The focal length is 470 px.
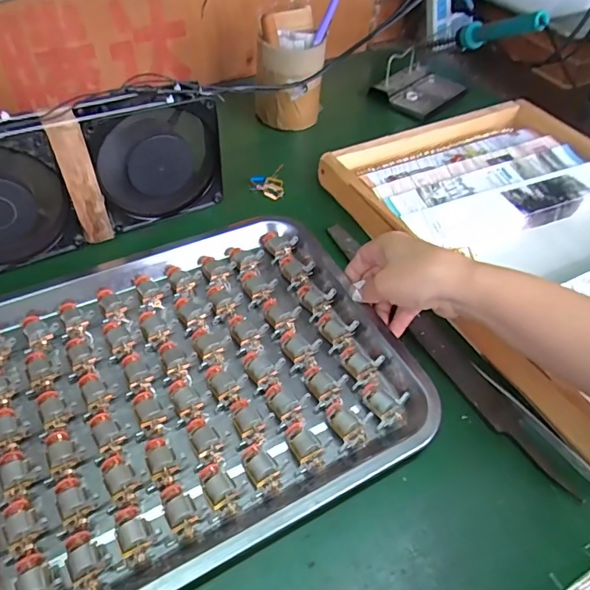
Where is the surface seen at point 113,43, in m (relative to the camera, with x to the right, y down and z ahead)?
(-0.229, -0.317, 0.586)

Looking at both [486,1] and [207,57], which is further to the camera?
[486,1]

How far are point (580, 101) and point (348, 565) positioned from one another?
775 mm

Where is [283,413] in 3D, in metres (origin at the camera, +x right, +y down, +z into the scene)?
(-0.008, 0.085, 0.333)

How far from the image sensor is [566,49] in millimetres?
639

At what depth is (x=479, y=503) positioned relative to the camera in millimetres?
310

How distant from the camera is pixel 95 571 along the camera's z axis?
26.6 centimetres

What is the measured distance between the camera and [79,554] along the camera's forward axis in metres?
0.27

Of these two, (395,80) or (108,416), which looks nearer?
(108,416)

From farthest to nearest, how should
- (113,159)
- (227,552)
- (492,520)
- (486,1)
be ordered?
(486,1) > (113,159) > (492,520) > (227,552)

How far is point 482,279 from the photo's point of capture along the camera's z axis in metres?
0.30

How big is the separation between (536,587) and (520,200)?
14.22 inches

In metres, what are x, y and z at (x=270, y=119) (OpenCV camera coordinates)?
(-0.032, -0.231, 0.612)

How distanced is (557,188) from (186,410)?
45.9 centimetres

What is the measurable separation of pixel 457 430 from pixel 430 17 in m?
0.72

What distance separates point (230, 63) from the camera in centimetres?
67.9

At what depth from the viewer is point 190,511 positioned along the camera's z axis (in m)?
0.28

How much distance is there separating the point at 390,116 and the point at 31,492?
2.035 ft

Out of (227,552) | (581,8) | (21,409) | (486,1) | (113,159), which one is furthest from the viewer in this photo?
(486,1)

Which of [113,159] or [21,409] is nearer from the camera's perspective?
[21,409]

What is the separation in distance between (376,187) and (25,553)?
42.4 cm

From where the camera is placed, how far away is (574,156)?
0.56 meters

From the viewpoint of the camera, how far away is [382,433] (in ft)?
1.12
